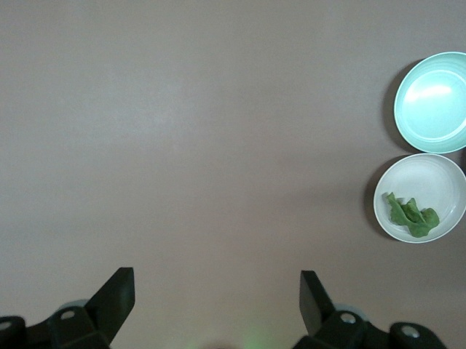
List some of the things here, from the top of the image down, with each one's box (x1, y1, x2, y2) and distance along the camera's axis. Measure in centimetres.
1. light turquoise bowl: [394, 52, 466, 153], 57.7 cm
2. white plate: [374, 153, 466, 243], 60.5 cm
3. green leafy vegetable: [387, 193, 440, 238], 58.8 cm

